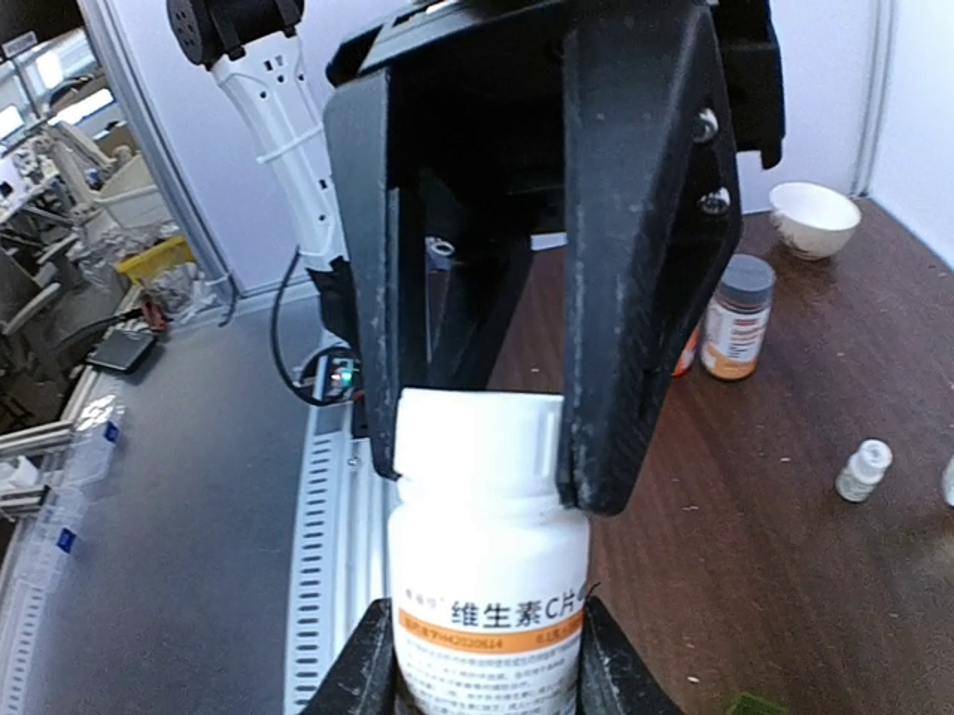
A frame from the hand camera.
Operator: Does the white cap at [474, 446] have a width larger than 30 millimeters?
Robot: no
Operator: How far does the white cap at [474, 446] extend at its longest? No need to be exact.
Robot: That's around 23 millimeters.
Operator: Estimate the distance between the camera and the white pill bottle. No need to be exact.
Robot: Roughly 62 millimeters.
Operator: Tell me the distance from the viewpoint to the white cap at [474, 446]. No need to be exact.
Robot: Looks like 65 millimeters.
